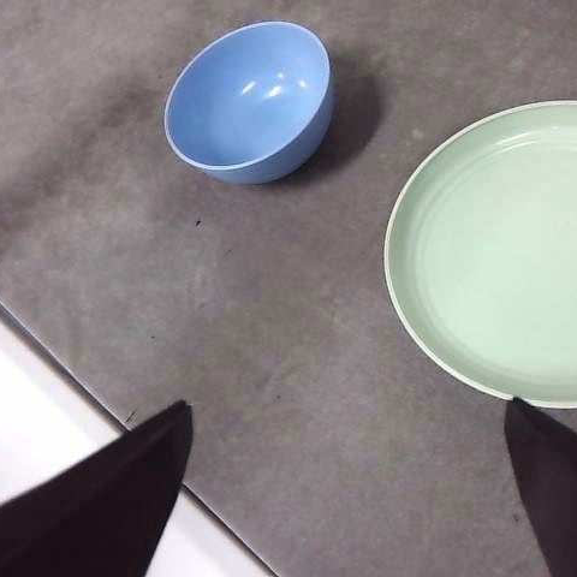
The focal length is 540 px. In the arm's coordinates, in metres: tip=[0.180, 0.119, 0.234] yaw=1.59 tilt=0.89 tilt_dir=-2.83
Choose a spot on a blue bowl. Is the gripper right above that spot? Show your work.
Blue bowl: pixel (248, 103)
Spot straight below the gripper: (473, 506)
Gap right in the picture ≈ -0.157 m
Gap up in the picture ≈ 0.320 m
Picture right, in the arm's axes = (cos(yaw), sin(yaw)) = (cos(1.59), sin(1.59)) = (-0.019, 1.000)
Picture up, in the arm's axes = (-sin(yaw), cos(yaw)) = (-1.000, -0.019)
Move = gap right × picture right + gap up × picture up = -0.157 × (-0.019, 1.000) + 0.320 × (-1.000, -0.019) = (-0.317, -0.163) m
New position = tip + move = (0.180, 0.119) + (-0.317, -0.163) = (-0.137, -0.044) m
Distance to move = √((-0.317)² + (-0.163)²) = 0.356 m
Lined up (within 0.02 m)? 0.356 ≥ 0.02, so no
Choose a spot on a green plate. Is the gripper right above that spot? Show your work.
Green plate: pixel (560, 253)
Spot straight below the gripper: (473, 506)
Gap right in the picture ≈ 0.068 m
Gap up in the picture ≈ 0.146 m
Picture right, in the arm's axes = (cos(yaw), sin(yaw)) = (cos(1.59), sin(1.59)) = (-0.019, 1.000)
Picture up, in the arm's axes = (-sin(yaw), cos(yaw)) = (-1.000, -0.019)
Move = gap right × picture right + gap up × picture up = 0.068 × (-0.019, 1.000) + 0.146 × (-1.000, -0.019) = (-0.147, 0.065) m
New position = tip + move = (0.180, 0.119) + (-0.147, 0.065) = (0.033, 0.184) m
Distance to move = √((-0.147)² + 0.065²) = 0.161 m
Lined up (within 0.02 m)? 0.161 ≥ 0.02, so no
